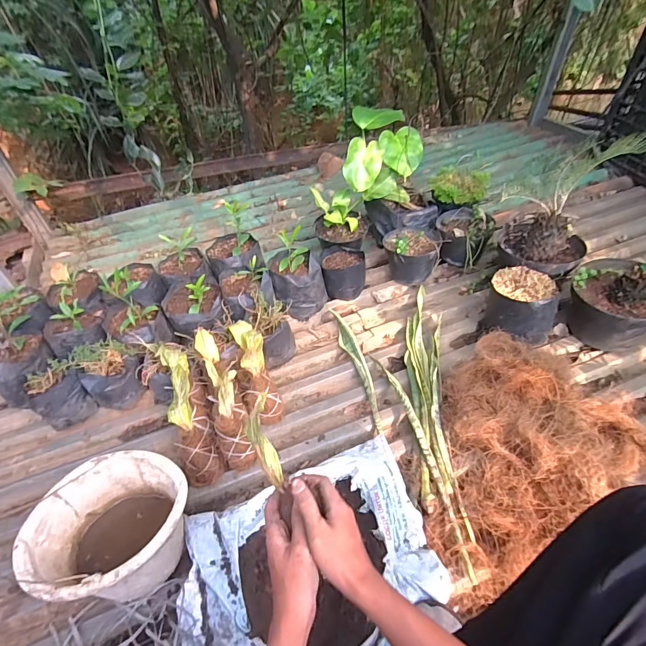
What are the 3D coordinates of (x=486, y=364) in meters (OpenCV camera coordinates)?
(0.363, 0.091, 0.878)

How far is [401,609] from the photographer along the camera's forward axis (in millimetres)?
400

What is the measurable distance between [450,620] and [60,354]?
991 mm

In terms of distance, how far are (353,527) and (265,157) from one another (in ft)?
5.476

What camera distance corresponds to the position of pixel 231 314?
1029mm

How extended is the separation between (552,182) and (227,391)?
90.3 centimetres

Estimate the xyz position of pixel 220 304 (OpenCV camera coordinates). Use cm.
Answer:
(-26.8, -4.8, 103.7)

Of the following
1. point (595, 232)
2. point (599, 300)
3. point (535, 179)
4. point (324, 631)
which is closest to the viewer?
point (324, 631)

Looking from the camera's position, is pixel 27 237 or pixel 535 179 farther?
pixel 27 237

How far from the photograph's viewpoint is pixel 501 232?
3.734 ft

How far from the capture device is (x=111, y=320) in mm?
1041

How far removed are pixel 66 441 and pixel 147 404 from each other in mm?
186

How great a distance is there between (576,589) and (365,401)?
58.0 cm

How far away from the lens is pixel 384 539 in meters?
0.666

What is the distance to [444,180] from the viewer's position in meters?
1.254

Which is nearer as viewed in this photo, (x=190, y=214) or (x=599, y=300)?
(x=599, y=300)

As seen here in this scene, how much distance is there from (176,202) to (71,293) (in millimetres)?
766

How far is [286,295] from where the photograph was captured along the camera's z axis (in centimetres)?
110.1

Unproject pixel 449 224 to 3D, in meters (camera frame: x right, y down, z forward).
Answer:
(0.394, -0.305, 1.224)

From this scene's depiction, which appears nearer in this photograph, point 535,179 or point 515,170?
point 535,179

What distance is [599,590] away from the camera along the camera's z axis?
367mm

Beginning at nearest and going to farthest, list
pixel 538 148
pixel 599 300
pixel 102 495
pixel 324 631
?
pixel 324 631 → pixel 102 495 → pixel 599 300 → pixel 538 148

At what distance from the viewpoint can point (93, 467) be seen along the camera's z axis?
697mm
